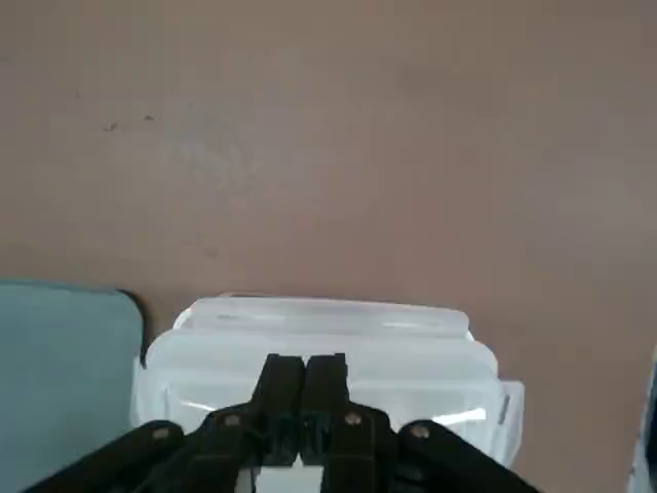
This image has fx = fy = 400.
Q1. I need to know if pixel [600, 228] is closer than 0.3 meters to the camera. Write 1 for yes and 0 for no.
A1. 0

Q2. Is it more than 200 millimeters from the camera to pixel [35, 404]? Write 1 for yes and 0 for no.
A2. 1

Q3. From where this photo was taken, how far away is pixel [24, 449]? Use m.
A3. 0.361 meters

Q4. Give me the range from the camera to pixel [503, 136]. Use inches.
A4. 15.5 inches

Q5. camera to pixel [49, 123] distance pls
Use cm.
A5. 35.5 centimeters

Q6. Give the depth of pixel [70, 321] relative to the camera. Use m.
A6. 0.358 meters

